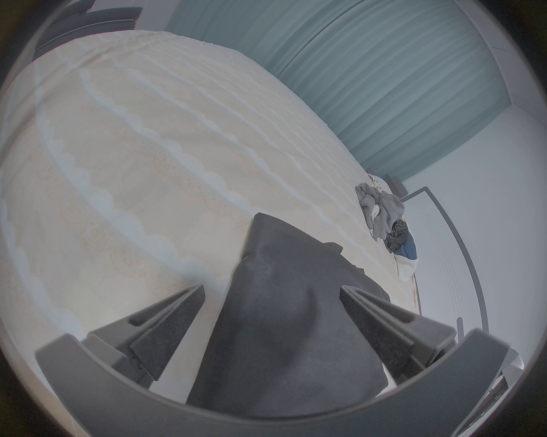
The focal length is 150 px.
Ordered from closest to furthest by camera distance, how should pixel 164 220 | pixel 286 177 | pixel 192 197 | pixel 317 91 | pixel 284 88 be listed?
pixel 164 220 < pixel 192 197 < pixel 286 177 < pixel 284 88 < pixel 317 91

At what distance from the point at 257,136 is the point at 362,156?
1556mm

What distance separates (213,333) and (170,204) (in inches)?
3.78

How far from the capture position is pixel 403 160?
1194 mm

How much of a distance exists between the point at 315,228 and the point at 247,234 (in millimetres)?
112

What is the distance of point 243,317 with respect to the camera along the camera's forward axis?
8.7 cm

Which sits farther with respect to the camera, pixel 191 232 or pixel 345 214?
pixel 345 214

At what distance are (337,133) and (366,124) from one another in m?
0.297

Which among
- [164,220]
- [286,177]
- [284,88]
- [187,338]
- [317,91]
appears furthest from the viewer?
[317,91]

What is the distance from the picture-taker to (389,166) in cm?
130.3

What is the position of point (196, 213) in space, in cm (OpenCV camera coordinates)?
(-5.9, -0.4, 10.8)

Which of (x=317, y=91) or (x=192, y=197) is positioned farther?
(x=317, y=91)

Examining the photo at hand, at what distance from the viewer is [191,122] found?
0.143m

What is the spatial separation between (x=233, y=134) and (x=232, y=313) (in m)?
0.202

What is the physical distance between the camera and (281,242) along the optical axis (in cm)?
12.6

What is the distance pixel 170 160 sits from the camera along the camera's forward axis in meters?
0.110

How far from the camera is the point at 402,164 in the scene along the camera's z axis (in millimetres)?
1233

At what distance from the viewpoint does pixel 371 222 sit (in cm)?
39.7

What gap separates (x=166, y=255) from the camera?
8.2cm

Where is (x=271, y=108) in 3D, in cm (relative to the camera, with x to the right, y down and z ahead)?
(-0.2, -29.0, 33.6)

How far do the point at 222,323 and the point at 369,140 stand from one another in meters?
1.704

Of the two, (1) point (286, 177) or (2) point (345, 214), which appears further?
(2) point (345, 214)

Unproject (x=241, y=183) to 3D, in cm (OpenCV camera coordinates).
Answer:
(-3.3, -3.7, 15.2)
